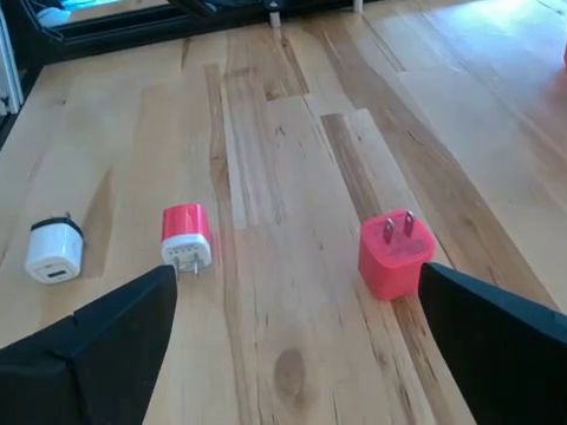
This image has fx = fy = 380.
Supposing the image were spun a quarter turn four times, would the red adapter near (184, 236) lie to the left or right of the pink adapter near (396, 255)? Format: JSON
Answer:
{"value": "left"}
Right or left: which direction should I push the pink adapter near (396, 255) to widen its gap from the photo's centre line? Format: JSON
Answer:
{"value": "right"}
Because of the red adapter near (184, 236), which side of the frame is the risky lane, left or right? Format: JSON
Answer:
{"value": "left"}
